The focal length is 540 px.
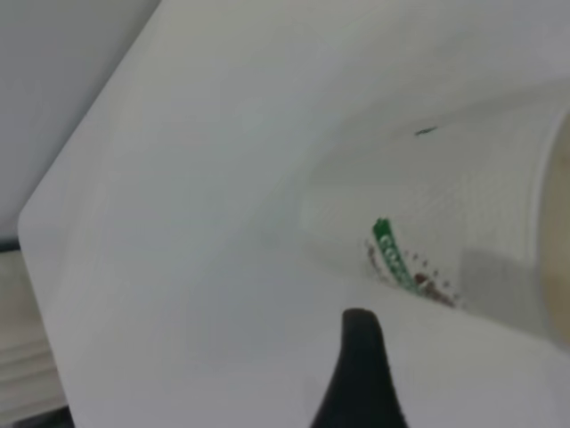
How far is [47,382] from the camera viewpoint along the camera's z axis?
704 millimetres

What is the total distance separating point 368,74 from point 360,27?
27 millimetres

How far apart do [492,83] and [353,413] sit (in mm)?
217

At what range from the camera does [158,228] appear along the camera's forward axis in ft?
1.459

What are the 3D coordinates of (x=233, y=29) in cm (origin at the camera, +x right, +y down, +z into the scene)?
(-3.8, -12.8, 36.9)

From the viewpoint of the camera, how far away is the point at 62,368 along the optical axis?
57.8cm

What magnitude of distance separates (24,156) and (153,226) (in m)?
0.183

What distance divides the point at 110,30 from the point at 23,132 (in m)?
0.138

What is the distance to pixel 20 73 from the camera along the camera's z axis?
44.1cm

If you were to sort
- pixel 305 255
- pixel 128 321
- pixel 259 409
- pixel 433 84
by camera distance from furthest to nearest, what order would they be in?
pixel 128 321 > pixel 259 409 > pixel 305 255 > pixel 433 84

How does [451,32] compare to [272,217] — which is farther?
[272,217]

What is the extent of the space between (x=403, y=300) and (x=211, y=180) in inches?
6.70

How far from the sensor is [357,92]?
30.7 cm

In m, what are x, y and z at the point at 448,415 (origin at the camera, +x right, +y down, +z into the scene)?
(0.082, 0.101, 0.285)

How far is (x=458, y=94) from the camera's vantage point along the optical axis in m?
0.268

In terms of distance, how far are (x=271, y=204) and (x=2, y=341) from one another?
0.446 meters

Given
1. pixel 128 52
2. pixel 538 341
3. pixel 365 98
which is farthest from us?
pixel 128 52

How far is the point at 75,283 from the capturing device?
0.545m

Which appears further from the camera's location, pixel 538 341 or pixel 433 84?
pixel 433 84

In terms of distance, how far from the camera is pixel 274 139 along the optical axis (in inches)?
13.82

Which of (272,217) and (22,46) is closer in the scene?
(272,217)

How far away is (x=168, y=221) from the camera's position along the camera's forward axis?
17.07 inches

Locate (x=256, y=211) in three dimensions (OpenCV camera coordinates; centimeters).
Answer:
(-2.4, -0.6, 36.8)
